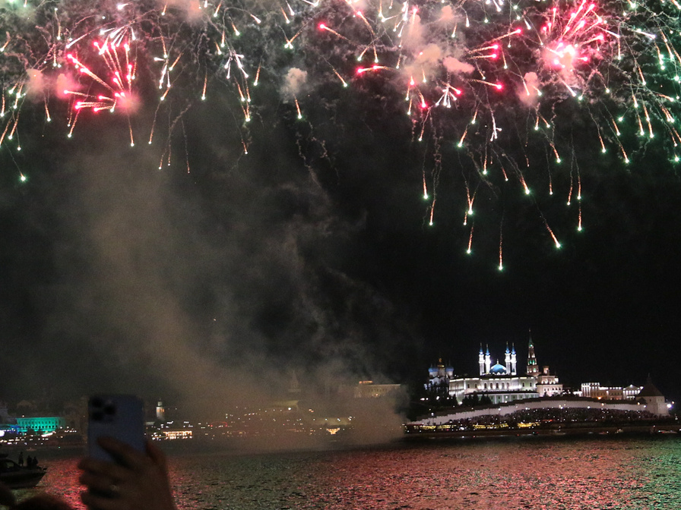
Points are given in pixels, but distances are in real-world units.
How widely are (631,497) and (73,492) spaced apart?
127 feet

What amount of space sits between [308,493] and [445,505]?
13.9m

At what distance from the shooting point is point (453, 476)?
7557cm

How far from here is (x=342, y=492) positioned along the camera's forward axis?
202 ft

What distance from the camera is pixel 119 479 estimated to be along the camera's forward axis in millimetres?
1848

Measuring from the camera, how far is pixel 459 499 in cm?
5347

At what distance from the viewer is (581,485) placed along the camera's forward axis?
60743 millimetres

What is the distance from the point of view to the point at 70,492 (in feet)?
244

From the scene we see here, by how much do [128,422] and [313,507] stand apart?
51857 mm

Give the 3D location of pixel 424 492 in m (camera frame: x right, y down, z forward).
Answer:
(4.54, 12.83, 59.15)

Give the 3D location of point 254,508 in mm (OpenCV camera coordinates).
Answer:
(-4067, 12197, 53194)

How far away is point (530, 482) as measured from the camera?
6497cm

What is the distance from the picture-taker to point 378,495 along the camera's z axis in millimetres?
58011

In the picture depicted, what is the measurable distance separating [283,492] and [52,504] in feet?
209

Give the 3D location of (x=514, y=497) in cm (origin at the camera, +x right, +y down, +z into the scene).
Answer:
(849, 1188, 5351)

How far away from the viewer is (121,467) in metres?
1.86
